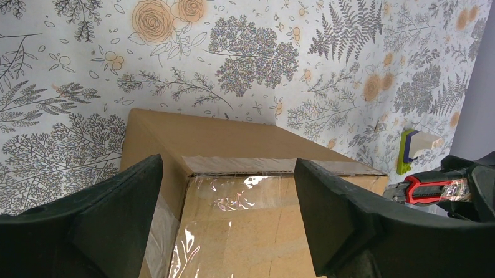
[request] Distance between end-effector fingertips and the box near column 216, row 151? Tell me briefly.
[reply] About 1.4 inches from the box near column 216, row 151.
